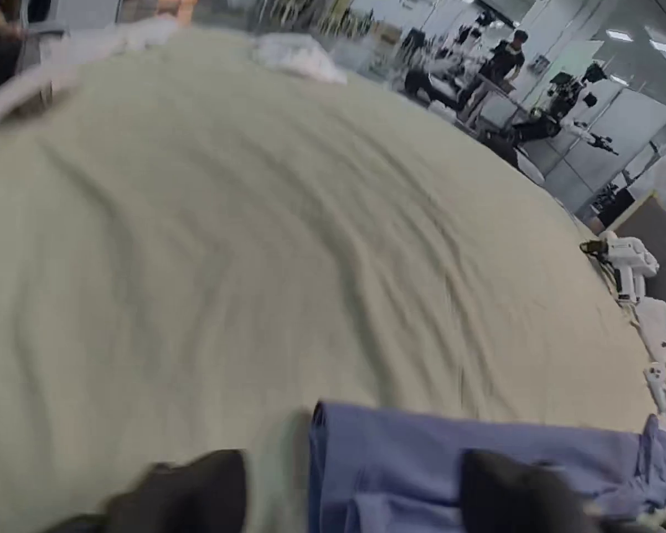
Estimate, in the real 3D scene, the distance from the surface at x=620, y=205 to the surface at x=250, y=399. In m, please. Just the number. 4.453
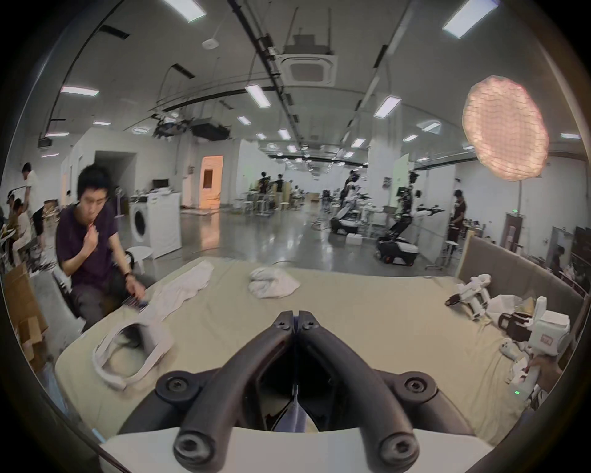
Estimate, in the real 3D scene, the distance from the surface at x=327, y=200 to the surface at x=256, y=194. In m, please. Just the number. 2.674
